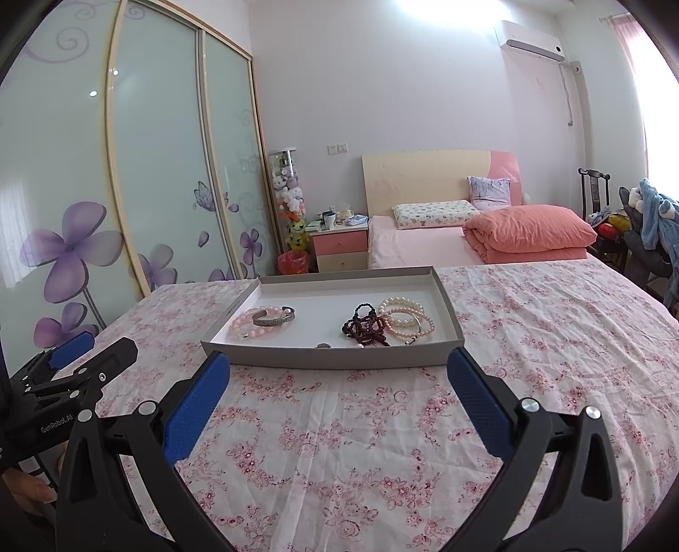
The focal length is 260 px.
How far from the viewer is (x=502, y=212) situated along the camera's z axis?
1177mm

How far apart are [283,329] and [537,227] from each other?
123.7 cm

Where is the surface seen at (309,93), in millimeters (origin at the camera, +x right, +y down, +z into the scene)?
(-262, -1631, 1921)

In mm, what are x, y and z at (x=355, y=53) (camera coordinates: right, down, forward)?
(148, -1989, 1710)

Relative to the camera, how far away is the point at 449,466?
15.4cm

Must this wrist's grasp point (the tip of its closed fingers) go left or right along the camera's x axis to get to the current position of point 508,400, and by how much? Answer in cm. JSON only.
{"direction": "right", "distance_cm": 5.5}

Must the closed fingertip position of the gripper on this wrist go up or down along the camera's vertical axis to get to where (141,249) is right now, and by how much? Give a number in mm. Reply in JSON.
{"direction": "up", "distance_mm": 152}

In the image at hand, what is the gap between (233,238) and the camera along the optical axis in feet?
5.531

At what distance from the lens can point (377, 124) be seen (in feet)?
6.508

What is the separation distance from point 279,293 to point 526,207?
4.508ft

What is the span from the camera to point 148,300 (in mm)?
553

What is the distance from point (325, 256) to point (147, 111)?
1.688 m

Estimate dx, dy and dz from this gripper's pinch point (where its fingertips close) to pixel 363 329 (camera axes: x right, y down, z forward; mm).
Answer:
(30, 33, 204)

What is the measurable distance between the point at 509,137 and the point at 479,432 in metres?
2.707

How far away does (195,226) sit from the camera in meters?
1.319

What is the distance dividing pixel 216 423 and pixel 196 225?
1.377 meters

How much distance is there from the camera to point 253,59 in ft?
5.873

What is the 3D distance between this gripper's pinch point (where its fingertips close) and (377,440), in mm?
130

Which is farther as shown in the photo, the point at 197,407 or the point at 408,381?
the point at 408,381

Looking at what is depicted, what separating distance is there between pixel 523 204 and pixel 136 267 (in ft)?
9.449

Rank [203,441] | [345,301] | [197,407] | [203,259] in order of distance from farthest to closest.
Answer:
[203,259] > [345,301] > [203,441] > [197,407]

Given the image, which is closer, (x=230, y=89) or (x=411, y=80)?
(x=230, y=89)

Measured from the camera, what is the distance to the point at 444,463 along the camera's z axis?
158 mm

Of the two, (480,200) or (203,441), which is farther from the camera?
(480,200)

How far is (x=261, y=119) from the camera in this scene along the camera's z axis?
2.055 meters

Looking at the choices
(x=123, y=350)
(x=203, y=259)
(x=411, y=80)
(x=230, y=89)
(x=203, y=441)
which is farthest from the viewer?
(x=411, y=80)

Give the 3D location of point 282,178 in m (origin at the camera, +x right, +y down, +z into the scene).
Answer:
(-0.474, -0.813, 2.066)
